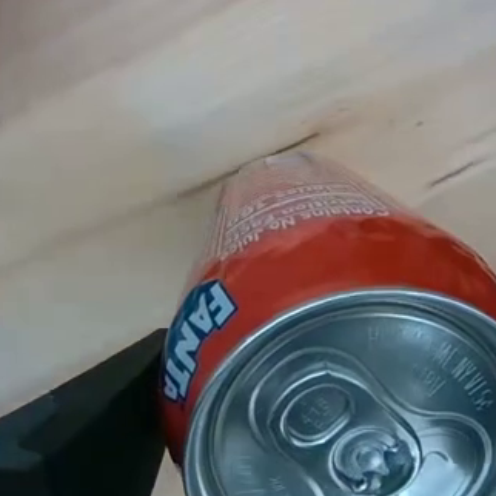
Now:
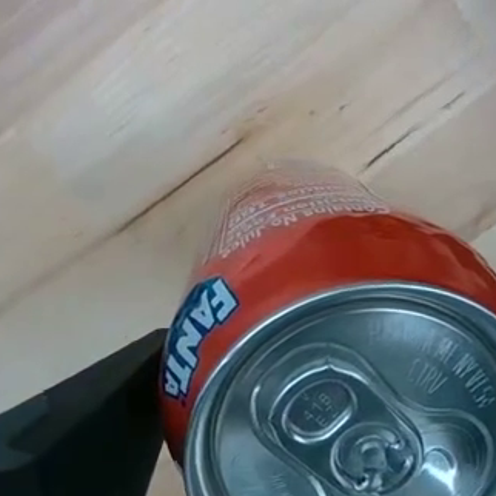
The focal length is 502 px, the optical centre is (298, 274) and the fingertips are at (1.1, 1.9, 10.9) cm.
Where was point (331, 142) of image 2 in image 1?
[403, 155]
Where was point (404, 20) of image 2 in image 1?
out of view
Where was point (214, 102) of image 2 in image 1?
[301, 91]
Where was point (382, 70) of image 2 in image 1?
[468, 93]
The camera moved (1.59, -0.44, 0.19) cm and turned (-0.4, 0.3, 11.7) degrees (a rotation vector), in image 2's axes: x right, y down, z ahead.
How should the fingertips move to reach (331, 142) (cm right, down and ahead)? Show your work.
Match in image 1: (403, 155)
Lens distortion: small
With the camera's turn undone = (403, 155) rotated by (0.4, -0.3, -11.7) degrees = (374, 133)
Shift in x = 374 − 331 = 43 px
Pixels from centre = 374 − 298 = 76 px
Depth = (focal length × move right − pixels from centre × move ahead) / shift = (502 × 1.59 − 76 × 0.19) / 43 = (798.18 − 14.44) / 43 = 783.74 / 43 = 18.2 cm
Right of the camera = (x − centre x) × depth / focal length = (331 − 298) × 18.2 / 502 = 1.2 cm
Down from the camera = (y − centre y) × depth / focal length = (142 − 274) × 18.2 / 502 = -4.8 cm
Offset = (right, down, depth) − fingertips = (1.2, -4.8, 18.2) − (1.1, 1.9, 10.9) = (0.1, -6.7, 7.3) cm
Between the fingers? no
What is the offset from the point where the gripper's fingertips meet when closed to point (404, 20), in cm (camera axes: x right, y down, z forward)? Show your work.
Match in image 1: out of view, so can't triangulate
Depth by eye ≈ 17.5 cm
Right of the camera = (x − centre x) × depth / focal length = (404 − 298) × 17.5 / 502 = 3.7 cm
Down from the camera = (y − centre y) × depth / focal length = (20 − 274) × 17.5 / 502 = -8.9 cm
Offset = (right, down, depth) − fingertips = (3.7, -8.9, 17.5) − (1.1, 1.9, 10.9) = (2.6, -10.8, 6.6) cm
Between the fingers? no
